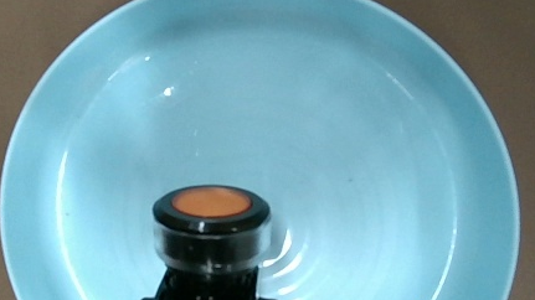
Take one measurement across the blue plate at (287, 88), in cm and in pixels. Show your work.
Actual size ≈ 17.8 cm
Edge pixels: (6, 156), (517, 199)
Apparent size = √((517 - 6)² + (199 - 156)²) = 513 px
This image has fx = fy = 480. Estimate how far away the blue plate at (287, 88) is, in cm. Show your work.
Distance from the camera = focal length · actual size / apparent size = 480 · 17.8 / 513 = 16.7 cm
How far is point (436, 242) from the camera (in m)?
0.178
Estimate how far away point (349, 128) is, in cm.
17.3
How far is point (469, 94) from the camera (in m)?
0.154
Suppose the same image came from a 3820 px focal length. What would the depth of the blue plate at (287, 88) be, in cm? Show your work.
Distance from the camera = focal length · actual size / apparent size = 3820 · 17.8 / 513 = 132.5 cm
